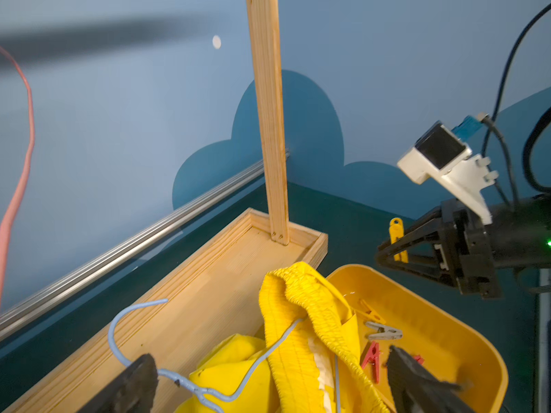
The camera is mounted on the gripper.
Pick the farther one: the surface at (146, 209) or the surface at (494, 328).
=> The surface at (146, 209).
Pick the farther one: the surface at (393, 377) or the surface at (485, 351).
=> The surface at (485, 351).
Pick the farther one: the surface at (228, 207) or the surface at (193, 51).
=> The surface at (228, 207).
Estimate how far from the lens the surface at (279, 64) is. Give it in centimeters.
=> 38.0 cm.
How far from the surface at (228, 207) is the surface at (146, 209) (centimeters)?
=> 22.7 cm.
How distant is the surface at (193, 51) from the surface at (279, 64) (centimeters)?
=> 27.4 cm.
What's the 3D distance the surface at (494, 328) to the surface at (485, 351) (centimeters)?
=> 12.0 cm.
